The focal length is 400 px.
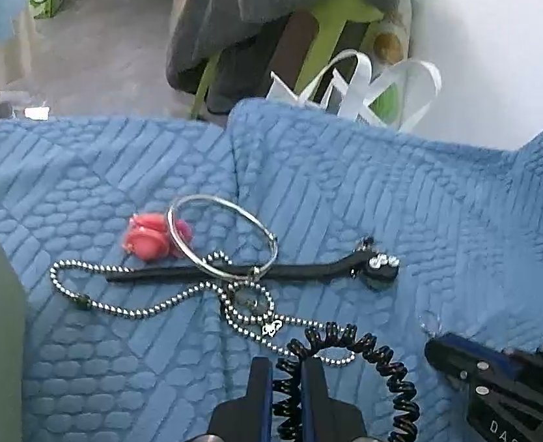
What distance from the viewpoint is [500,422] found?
0.139 meters

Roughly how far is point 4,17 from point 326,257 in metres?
0.573

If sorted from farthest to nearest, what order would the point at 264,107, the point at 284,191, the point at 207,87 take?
1. the point at 207,87
2. the point at 264,107
3. the point at 284,191

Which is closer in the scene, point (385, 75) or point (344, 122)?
point (344, 122)

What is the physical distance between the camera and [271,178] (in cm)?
27.7

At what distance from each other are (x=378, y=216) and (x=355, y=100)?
23.3 centimetres

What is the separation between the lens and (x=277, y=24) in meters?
0.707

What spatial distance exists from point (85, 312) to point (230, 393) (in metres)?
0.084

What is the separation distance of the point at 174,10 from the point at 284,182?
1.057 metres

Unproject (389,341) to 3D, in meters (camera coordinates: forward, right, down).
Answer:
(0.226, 0.071, 0.071)

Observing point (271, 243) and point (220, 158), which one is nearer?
point (271, 243)

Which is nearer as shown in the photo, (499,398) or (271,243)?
(499,398)

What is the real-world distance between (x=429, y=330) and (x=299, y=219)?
0.113 m

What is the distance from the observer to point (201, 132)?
0.942 ft

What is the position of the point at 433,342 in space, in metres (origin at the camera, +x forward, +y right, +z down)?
(0.225, 0.100, 0.073)

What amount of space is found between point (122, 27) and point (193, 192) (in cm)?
115.3

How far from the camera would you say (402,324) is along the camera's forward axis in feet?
0.778

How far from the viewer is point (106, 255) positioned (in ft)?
0.681

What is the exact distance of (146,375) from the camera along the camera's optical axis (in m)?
0.174

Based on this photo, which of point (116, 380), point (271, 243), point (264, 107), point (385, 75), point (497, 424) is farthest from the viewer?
point (385, 75)

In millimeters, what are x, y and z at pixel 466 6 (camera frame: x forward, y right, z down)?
(631, 368, -428)

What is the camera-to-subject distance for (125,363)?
0.175 meters

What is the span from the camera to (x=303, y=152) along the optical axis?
301mm
